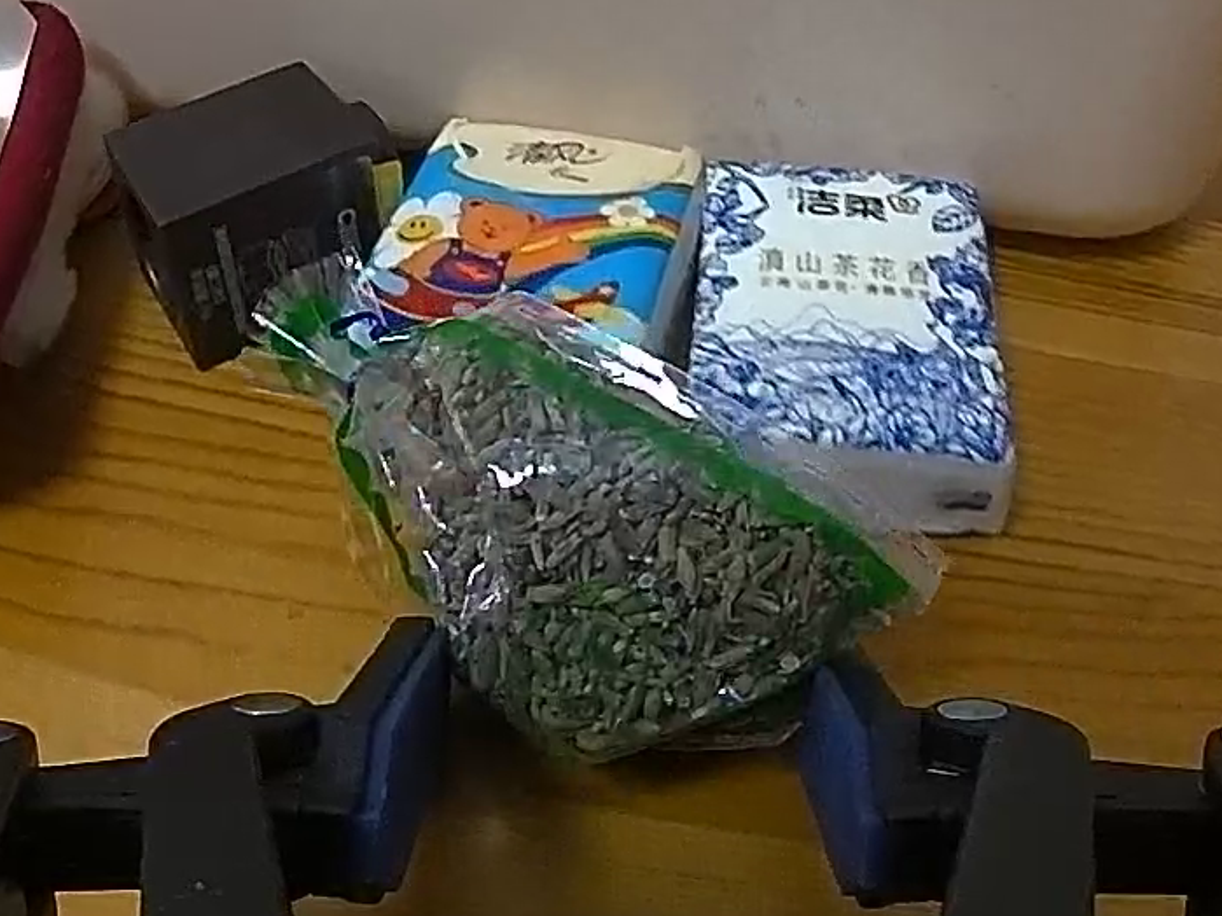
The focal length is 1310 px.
Give me the width of the seed bag, please.
About 4 centimetres.
What depth would a depth sensor at the camera report for the seed bag?
About 12 centimetres.
